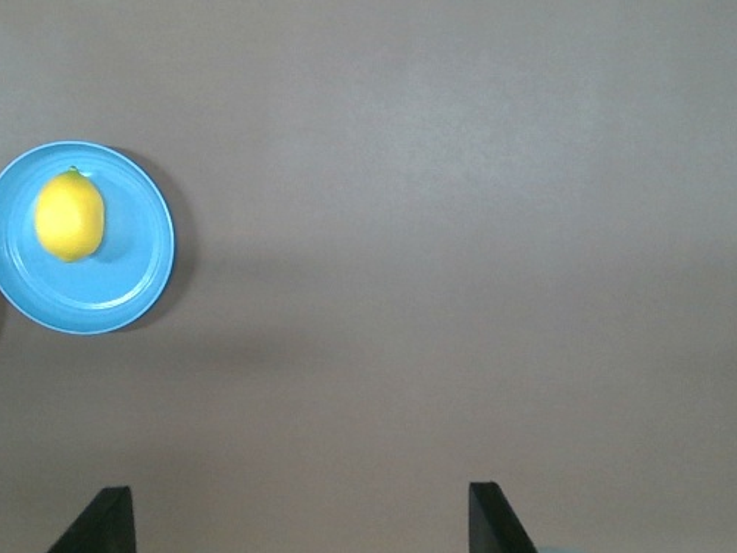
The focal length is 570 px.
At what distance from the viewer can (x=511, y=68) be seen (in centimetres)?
58.0

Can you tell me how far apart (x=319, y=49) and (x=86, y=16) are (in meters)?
0.237

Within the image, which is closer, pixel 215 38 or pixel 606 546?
pixel 215 38

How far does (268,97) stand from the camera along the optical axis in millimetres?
575

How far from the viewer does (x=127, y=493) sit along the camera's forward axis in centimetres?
14.8

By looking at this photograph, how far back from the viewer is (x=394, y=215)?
59.7cm

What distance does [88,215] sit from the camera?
529 millimetres

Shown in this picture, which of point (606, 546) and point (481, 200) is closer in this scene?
point (481, 200)

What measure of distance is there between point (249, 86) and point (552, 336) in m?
0.412

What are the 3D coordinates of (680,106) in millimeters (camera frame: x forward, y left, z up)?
(592, -316, 172)

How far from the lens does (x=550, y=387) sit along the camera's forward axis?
24.77 inches

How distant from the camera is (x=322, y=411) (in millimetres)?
624

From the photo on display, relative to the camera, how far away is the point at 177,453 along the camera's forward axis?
62.4cm

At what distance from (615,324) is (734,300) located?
0.129m

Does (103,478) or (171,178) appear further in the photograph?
(103,478)

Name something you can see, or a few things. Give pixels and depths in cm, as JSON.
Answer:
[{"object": "lemon", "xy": [69, 216], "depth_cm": 51.7}, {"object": "blue plate", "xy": [125, 289], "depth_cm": 58.4}]

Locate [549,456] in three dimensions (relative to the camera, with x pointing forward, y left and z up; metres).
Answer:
(0.640, -0.201, -0.201)

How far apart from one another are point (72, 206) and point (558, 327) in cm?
50.5
